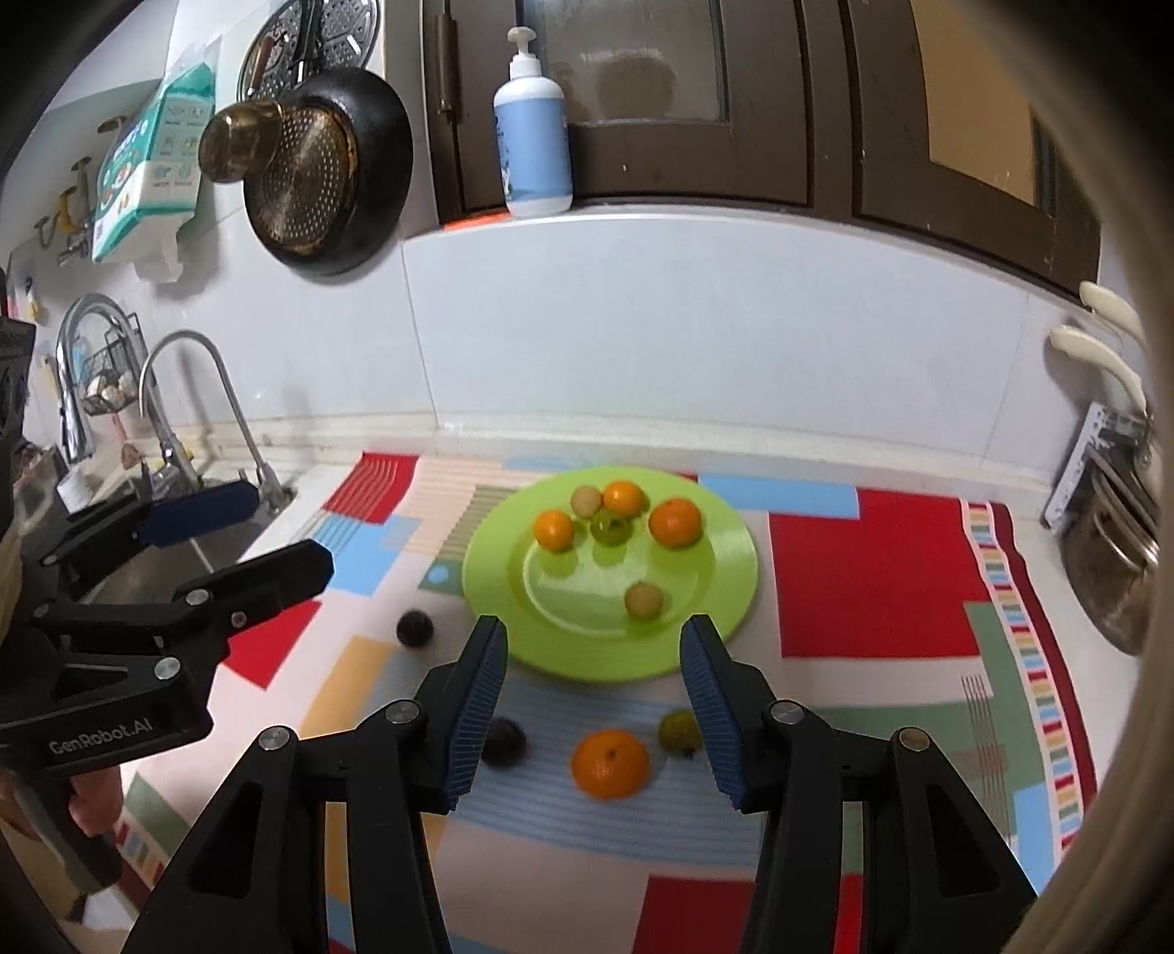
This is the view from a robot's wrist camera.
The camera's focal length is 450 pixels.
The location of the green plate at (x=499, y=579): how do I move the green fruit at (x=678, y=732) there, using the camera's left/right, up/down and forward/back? 114 mm left, 66 mm up, 107 mm forward
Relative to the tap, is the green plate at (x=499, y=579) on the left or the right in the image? right
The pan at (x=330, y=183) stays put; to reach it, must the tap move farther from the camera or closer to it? closer
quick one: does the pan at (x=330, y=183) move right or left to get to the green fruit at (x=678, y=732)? right
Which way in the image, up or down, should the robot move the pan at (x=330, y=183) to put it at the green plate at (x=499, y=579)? down
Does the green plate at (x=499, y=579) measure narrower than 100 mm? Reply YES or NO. NO
